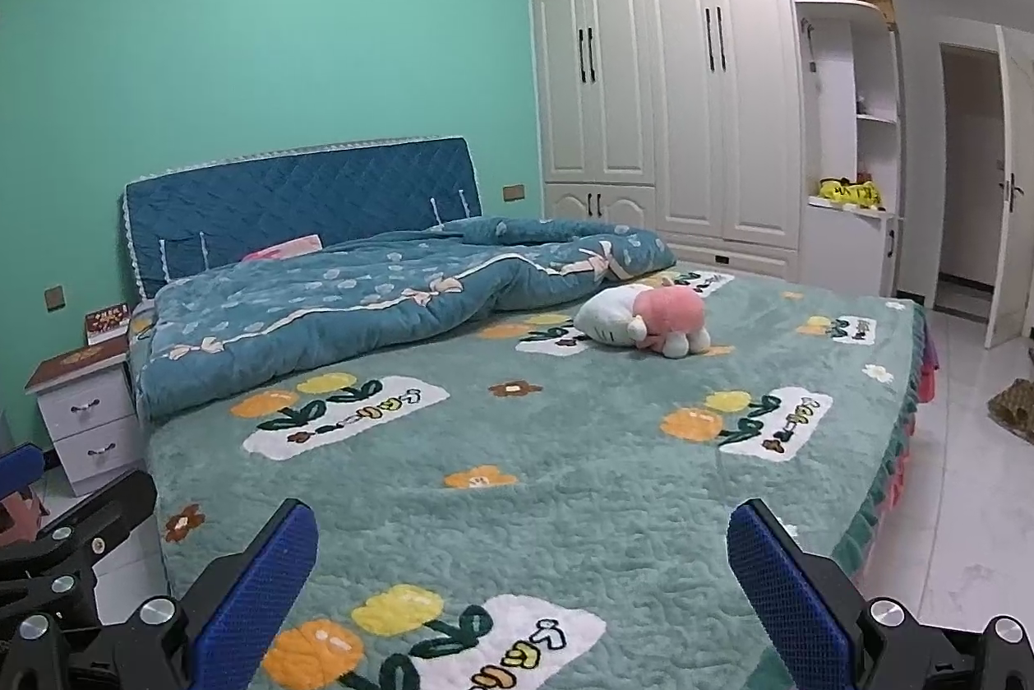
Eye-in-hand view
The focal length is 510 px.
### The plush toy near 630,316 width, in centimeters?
11.7 centimeters

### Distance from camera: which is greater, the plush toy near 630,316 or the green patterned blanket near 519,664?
the plush toy

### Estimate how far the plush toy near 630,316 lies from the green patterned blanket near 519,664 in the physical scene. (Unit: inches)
28.2 inches

